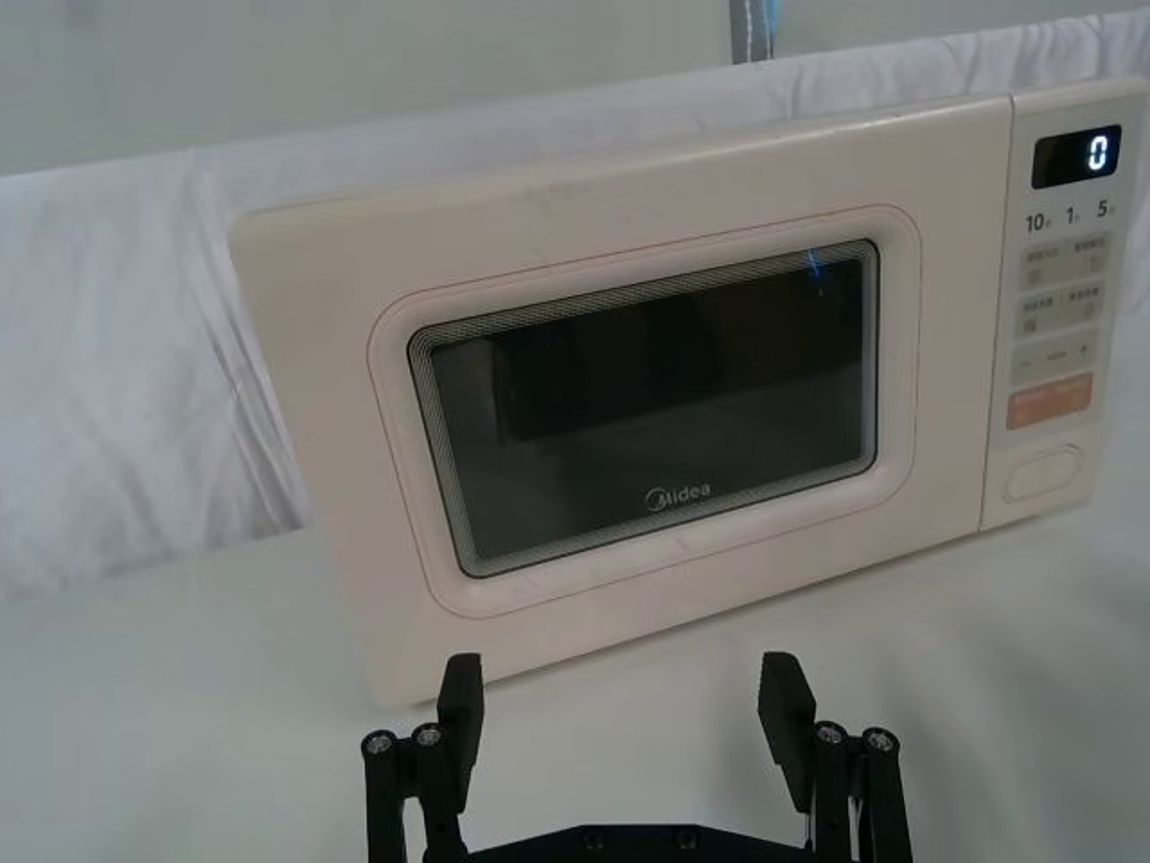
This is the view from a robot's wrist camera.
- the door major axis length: 223 mm.
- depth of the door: 335 mm.
